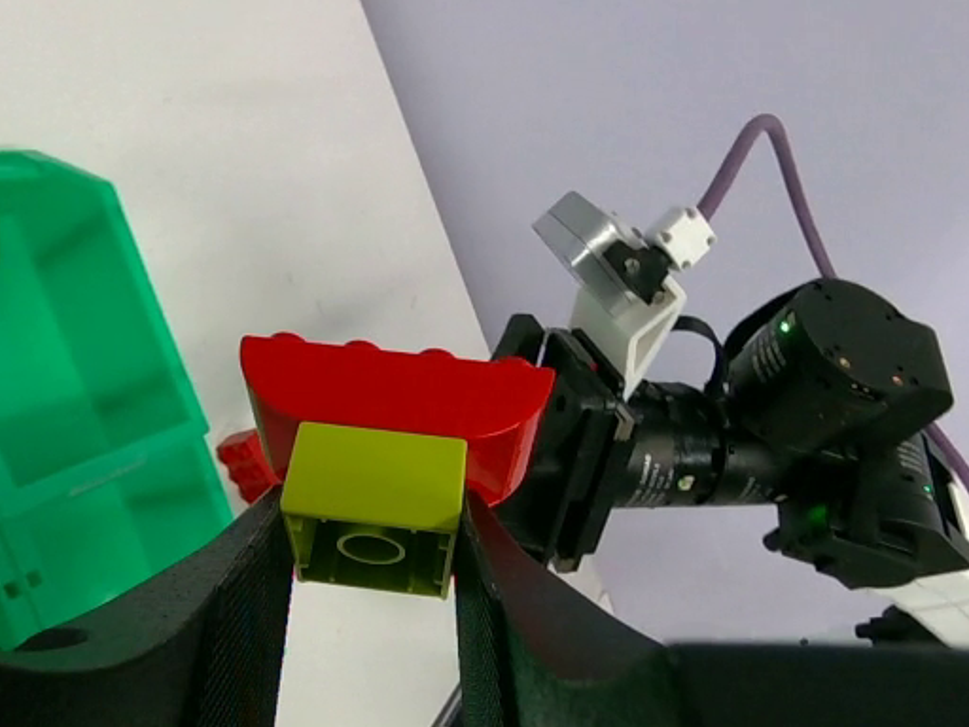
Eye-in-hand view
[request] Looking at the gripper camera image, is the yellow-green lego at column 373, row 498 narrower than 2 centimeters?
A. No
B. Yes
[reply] A
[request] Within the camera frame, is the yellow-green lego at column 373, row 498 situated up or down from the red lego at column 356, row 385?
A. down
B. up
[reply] A
